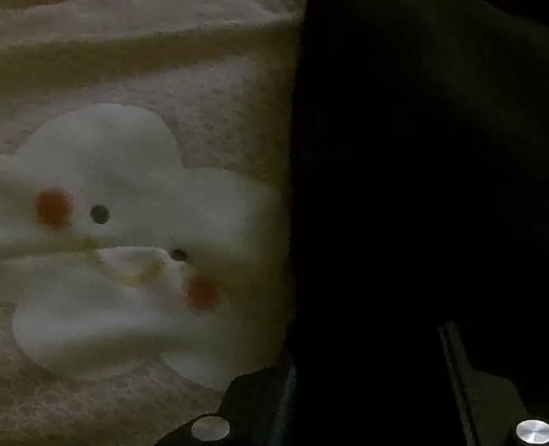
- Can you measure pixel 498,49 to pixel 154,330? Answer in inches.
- around 6.4 inches
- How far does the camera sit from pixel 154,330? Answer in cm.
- around 11.3 centimeters
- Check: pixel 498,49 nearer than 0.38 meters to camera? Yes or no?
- yes
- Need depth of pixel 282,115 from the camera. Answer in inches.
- around 5.9 inches
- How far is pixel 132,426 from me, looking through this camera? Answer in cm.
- around 10.1 centimeters
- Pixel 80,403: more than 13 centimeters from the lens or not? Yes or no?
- no
